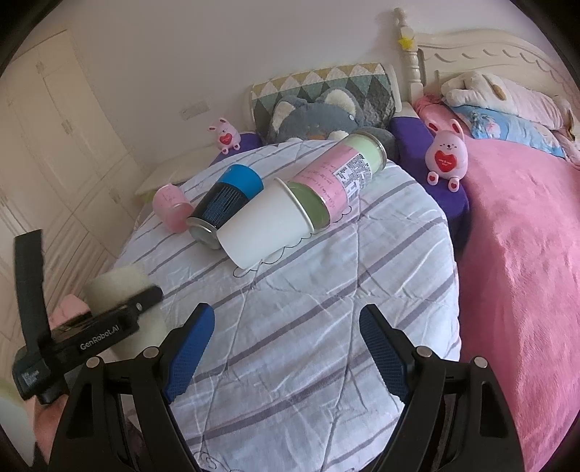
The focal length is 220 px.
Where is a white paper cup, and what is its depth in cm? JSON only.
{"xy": [270, 223], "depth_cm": 22.1}
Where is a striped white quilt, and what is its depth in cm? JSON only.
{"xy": [286, 390], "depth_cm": 15.4}
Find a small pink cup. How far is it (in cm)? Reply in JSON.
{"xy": [172, 205], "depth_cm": 31.9}
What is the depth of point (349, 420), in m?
0.13
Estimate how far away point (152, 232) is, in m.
0.39
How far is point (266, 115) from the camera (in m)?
0.94
